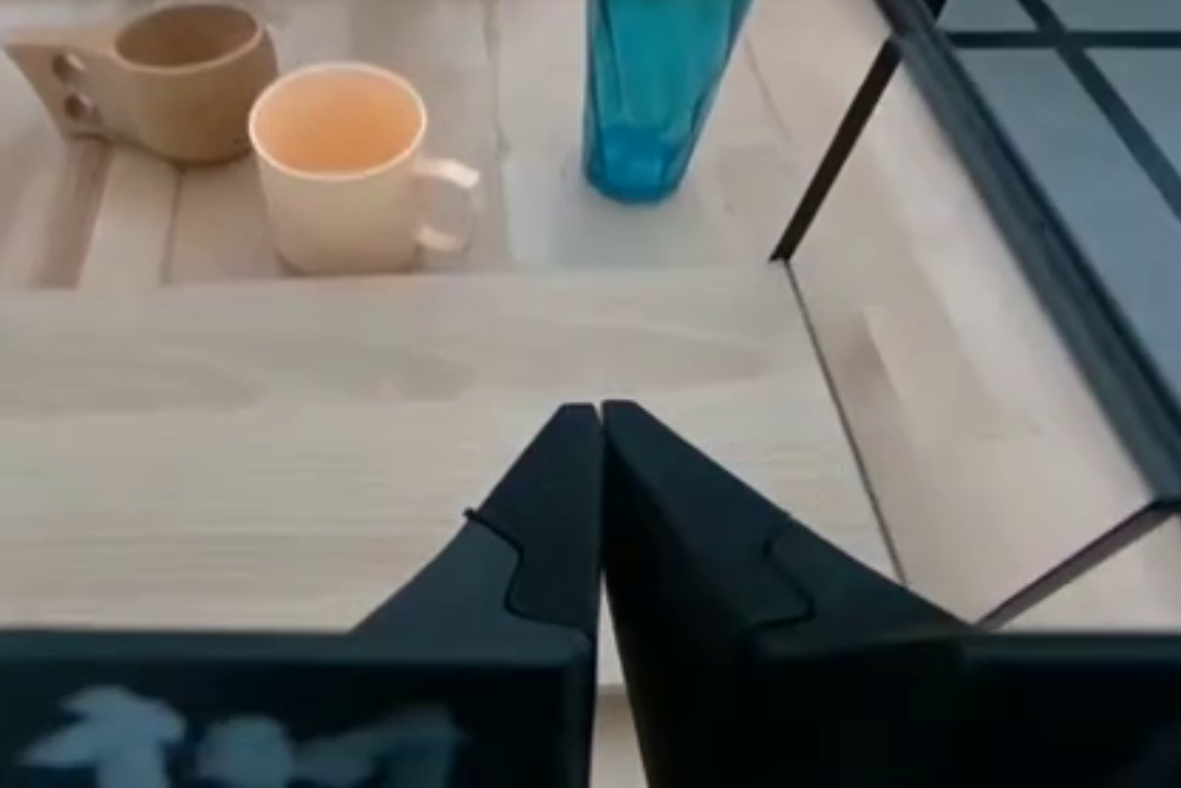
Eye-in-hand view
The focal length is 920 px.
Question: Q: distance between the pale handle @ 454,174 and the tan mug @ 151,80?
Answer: 18.5 centimeters

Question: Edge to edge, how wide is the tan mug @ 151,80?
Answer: 8.1 centimeters

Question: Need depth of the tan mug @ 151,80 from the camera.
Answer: 49.6 centimeters

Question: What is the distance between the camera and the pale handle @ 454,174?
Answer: 44.3 centimeters

